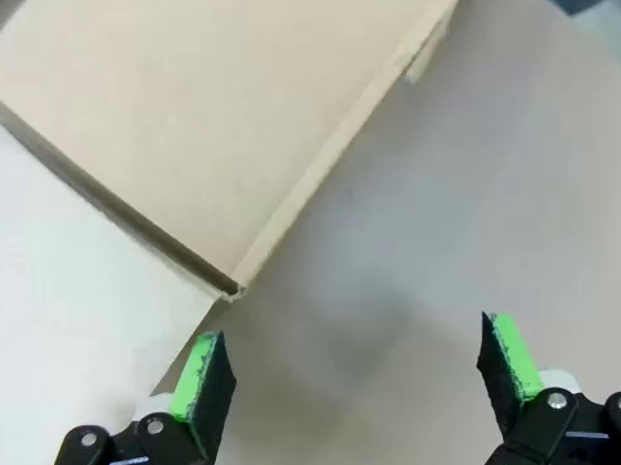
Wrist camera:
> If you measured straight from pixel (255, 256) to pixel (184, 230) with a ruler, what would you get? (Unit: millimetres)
23 mm.
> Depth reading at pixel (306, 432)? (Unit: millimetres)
242 mm.
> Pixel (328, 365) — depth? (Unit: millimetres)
246 mm.
